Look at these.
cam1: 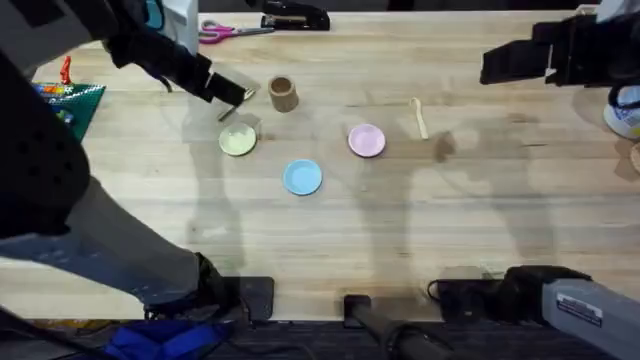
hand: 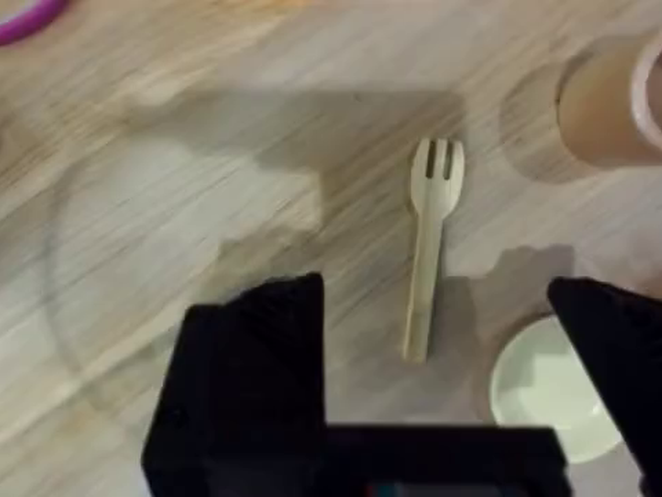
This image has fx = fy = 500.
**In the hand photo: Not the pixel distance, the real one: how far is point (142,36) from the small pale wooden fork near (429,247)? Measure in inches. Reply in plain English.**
Roughly 6.8 in.

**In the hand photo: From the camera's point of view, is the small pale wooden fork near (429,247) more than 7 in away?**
yes

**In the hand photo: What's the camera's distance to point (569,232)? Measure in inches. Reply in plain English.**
It's 10.1 in away.

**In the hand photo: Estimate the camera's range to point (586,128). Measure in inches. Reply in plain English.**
Approximately 9.0 in.

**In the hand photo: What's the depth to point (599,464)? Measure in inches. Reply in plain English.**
The camera is 10.7 in from point (599,464).

